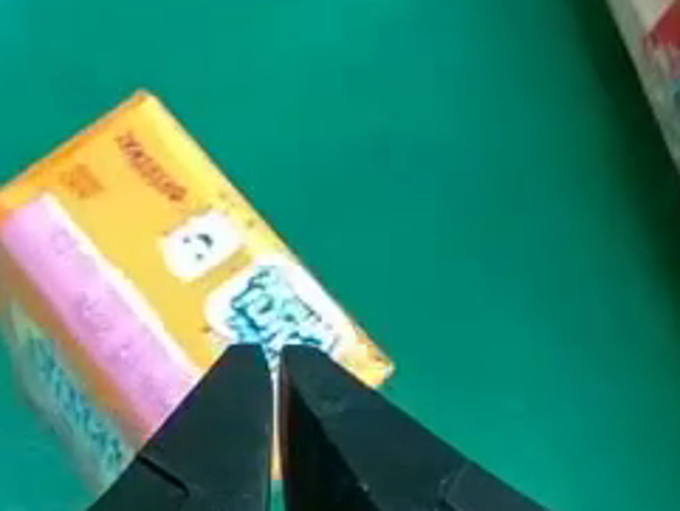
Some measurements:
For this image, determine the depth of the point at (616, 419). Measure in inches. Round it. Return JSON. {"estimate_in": 12}
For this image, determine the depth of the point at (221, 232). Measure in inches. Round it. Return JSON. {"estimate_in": 6}
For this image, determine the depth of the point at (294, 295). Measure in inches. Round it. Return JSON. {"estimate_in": 6}
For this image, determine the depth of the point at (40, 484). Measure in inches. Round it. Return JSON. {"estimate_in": 10}
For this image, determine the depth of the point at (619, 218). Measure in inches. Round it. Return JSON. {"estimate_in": 13}
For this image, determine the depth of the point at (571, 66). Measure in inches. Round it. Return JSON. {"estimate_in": 14}
